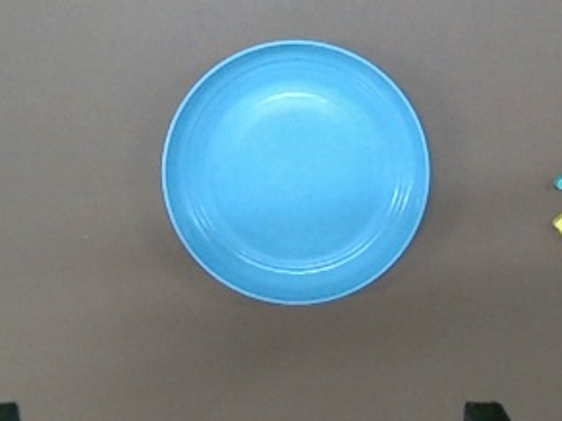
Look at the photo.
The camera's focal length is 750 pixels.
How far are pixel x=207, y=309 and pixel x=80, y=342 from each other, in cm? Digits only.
10.6
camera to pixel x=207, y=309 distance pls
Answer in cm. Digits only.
60.1
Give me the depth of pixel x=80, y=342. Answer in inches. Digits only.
24.0
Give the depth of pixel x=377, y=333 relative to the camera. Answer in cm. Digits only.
60.0
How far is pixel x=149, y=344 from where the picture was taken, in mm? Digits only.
609
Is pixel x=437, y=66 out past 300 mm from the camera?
yes
